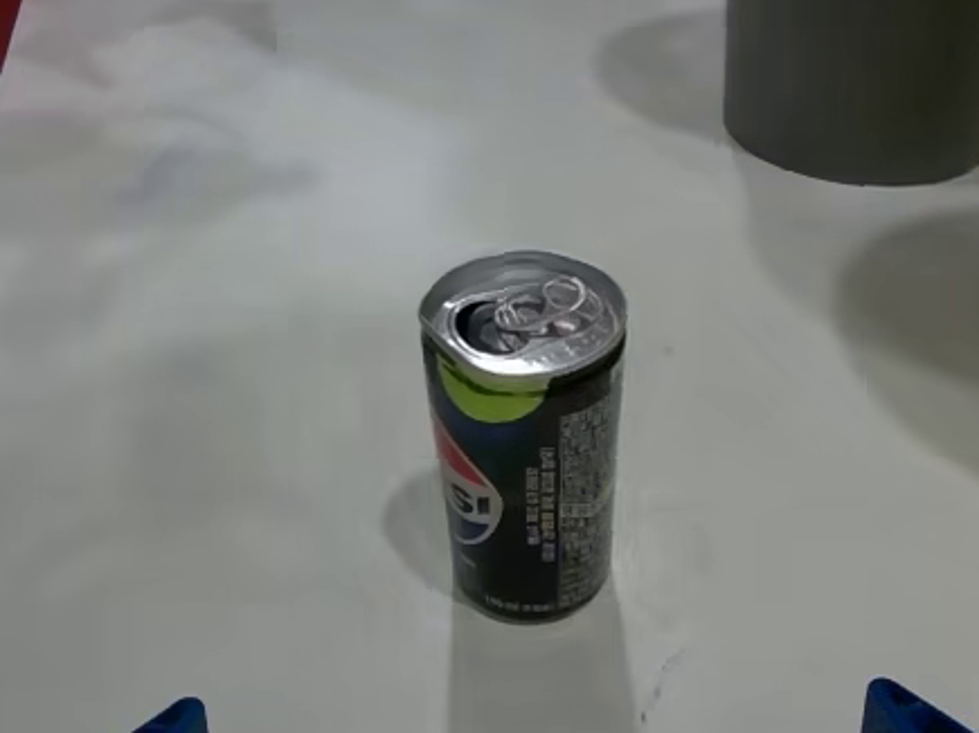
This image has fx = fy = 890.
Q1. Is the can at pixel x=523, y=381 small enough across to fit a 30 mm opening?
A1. no

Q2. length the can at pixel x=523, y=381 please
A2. 108 mm

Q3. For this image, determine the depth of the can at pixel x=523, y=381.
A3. 204 mm

